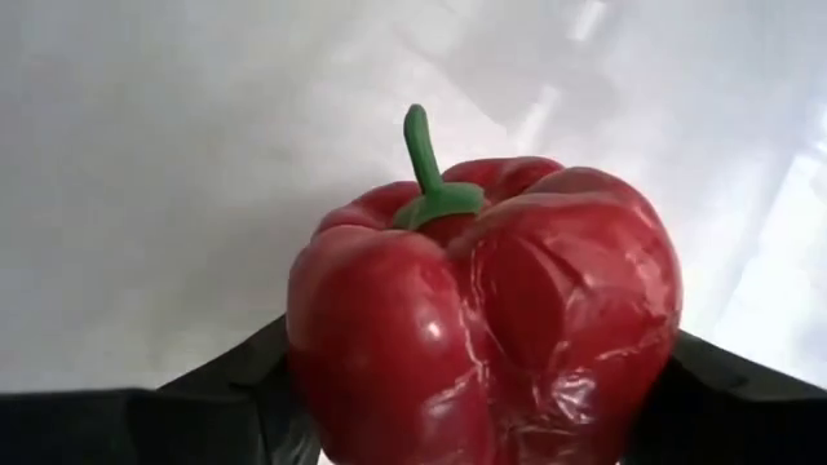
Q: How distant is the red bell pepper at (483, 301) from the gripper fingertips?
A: 4.4 centimetres
